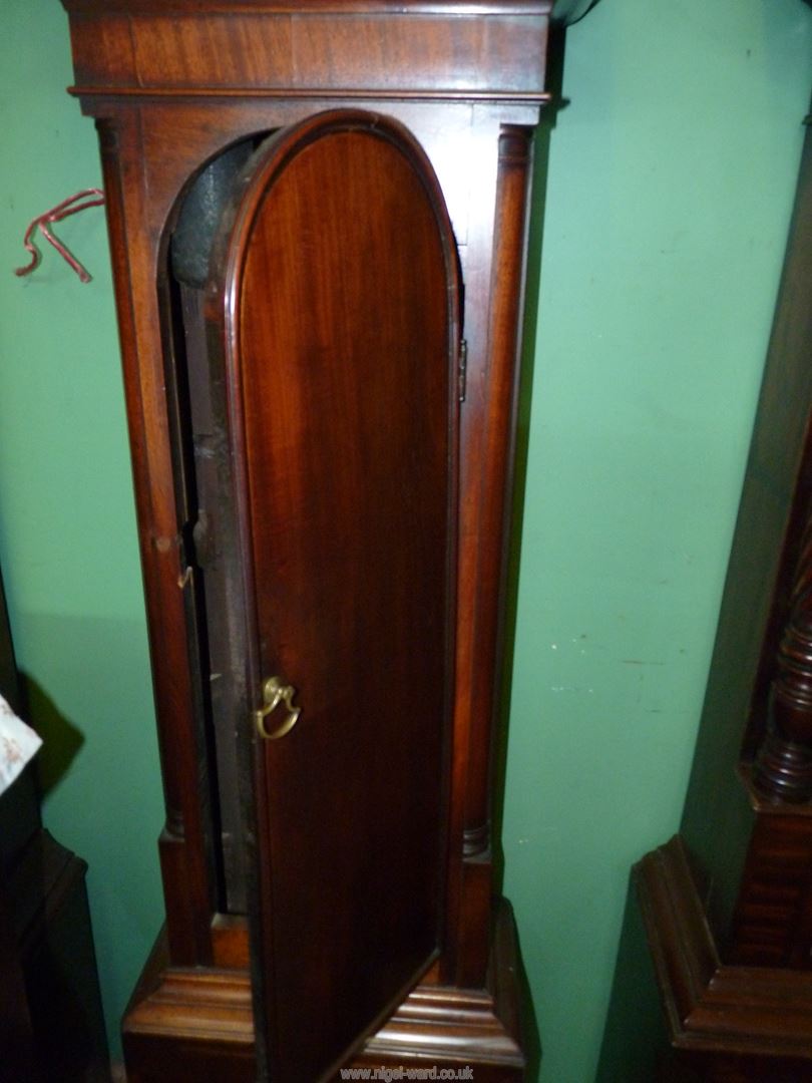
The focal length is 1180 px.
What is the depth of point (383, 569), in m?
1.158
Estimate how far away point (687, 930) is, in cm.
143.7
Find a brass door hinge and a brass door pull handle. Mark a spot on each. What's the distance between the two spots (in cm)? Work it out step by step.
Brass door hinge: pixel (462, 369), depth ≈ 117.0 cm
Brass door pull handle: pixel (272, 703), depth ≈ 106.5 cm
Gap across the image ≈ 36.1 cm
Depth gap = 117.0 - 106.5 = 10.5 cm
Straight-line distance = √(gap across the image² + depth gap²) = √(36.1² + 10.5²) = 37.6 cm
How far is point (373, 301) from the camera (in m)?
1.066
